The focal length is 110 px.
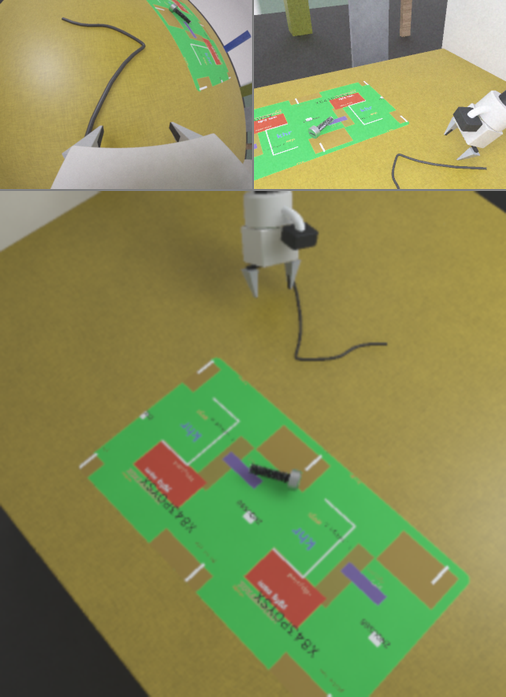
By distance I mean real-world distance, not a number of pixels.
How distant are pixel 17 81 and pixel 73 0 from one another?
7.77 inches

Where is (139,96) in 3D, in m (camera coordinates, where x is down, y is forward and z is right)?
(0.003, 0.129, 0.017)

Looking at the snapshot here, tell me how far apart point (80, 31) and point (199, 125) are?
9.71 inches

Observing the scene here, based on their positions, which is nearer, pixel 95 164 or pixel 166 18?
pixel 95 164

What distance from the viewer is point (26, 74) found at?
9.5 centimetres

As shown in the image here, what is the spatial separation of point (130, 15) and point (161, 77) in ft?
0.451

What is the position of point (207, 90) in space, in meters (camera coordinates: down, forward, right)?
(-0.010, 0.177, 0.172)

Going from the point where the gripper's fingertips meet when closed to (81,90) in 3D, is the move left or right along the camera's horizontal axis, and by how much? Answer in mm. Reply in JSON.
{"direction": "left", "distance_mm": 61}

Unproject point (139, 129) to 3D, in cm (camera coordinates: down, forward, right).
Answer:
(4.2, 11.9, 1.6)

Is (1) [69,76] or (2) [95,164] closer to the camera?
(2) [95,164]

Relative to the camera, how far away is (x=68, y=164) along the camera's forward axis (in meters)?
0.027

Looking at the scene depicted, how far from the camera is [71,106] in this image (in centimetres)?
10.5

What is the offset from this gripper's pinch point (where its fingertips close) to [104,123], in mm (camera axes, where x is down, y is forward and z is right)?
(0, 14, -34)

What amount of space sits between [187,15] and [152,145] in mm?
422

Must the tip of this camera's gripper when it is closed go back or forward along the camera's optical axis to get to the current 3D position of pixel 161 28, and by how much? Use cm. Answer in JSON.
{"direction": "forward", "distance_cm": 8.6}

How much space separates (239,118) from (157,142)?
0.387 metres

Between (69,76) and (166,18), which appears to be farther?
(166,18)

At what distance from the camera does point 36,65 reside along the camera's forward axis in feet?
0.333

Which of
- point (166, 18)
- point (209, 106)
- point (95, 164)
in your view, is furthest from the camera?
point (166, 18)

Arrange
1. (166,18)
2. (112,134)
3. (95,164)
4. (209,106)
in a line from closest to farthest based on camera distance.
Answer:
(95,164)
(112,134)
(209,106)
(166,18)

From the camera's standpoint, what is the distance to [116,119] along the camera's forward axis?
0.115 metres

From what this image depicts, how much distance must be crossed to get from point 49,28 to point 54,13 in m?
0.049

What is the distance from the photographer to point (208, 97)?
0.565 ft

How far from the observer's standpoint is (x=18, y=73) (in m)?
0.091

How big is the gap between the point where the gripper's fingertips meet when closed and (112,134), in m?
0.031

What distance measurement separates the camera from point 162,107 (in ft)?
0.441

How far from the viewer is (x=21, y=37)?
10.0cm
